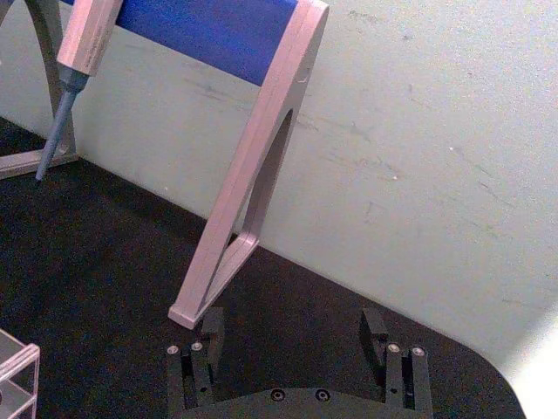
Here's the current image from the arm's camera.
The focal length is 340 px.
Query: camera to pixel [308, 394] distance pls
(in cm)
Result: Estimated at 10.3 centimetres.
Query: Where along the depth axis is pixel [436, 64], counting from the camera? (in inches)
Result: Approximately 13.2 inches.
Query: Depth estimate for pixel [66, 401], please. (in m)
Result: About 0.217 metres.
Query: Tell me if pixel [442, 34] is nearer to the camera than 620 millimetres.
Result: Yes.
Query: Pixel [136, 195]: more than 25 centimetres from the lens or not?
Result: Yes.
